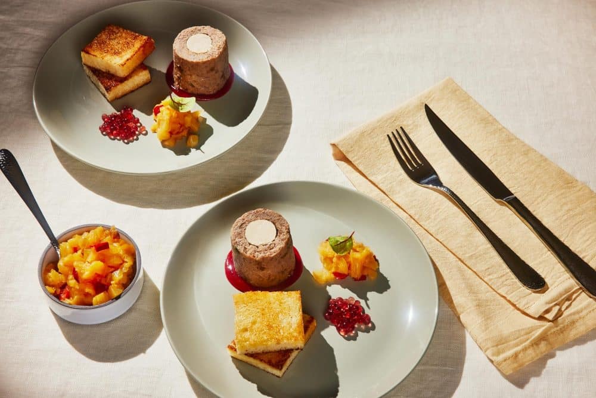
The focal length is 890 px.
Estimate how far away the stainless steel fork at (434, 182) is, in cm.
93.2
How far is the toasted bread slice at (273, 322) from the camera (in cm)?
81.2
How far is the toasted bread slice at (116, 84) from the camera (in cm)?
100.5
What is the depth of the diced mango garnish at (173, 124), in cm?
96.2
